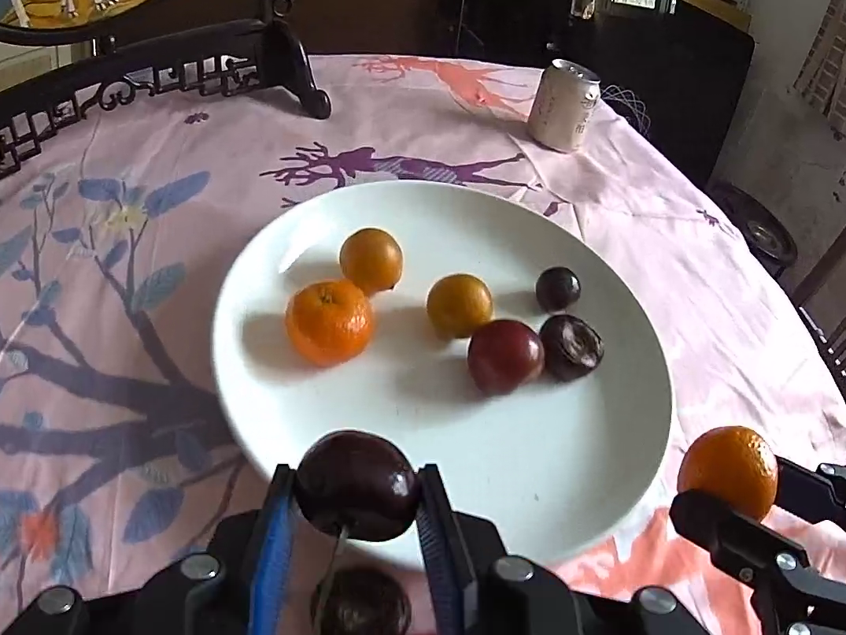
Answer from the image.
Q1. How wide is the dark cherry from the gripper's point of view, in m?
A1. It's about 0.030 m across.

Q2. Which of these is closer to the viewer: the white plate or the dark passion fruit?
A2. The dark passion fruit is in front.

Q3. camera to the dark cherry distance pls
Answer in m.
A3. Roughly 0.105 m.

